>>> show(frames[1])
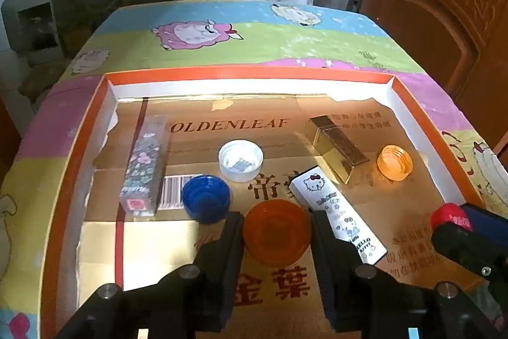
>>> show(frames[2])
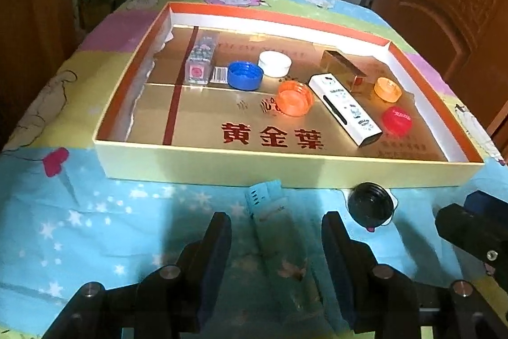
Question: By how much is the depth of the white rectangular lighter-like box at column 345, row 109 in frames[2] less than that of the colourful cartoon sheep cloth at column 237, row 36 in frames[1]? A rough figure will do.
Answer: 0.14 metres

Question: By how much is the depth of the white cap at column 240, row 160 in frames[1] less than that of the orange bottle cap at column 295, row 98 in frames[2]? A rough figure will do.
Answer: 0.03 metres

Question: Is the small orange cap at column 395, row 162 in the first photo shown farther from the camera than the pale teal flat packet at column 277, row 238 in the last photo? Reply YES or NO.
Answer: YES

